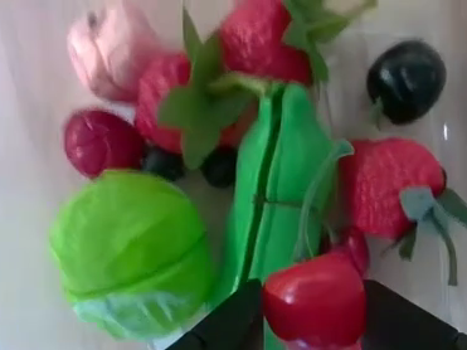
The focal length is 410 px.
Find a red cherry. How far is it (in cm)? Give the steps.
Location: (103, 142)
Endpoints: (64, 144), (144, 144)
Size in the image = 144 − 64 = 80 px
Actual size ≈ 2.5 cm
Depth = focal length × actual size / size in the image = 410 × 2.5 / 80 = 12.8 cm
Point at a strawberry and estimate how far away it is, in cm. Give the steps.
Location: (399, 197)
Endpoints: (387, 238), (437, 161)
Size in the image = √((437 − 387)² + (238 − 161)²) = 92 px
Actual size ≈ 2.8 cm
Depth = focal length × actual size / size in the image = 410 × 2.8 / 92 = 12.5 cm
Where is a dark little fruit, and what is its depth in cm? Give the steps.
Location: (408, 71)
Endpoints: (382, 54), (432, 105)
Size in the image = √((432 − 382)² + (105 − 54)²) = 71 px
Actual size ≈ 2.2 cm
Depth = focal length × actual size / size in the image = 410 × 2.2 / 71 = 12.7 cm
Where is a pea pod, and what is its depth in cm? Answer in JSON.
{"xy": [285, 150], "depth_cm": 11.4}
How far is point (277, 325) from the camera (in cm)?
9.3
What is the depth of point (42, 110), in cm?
14.4
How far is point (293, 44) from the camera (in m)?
0.12
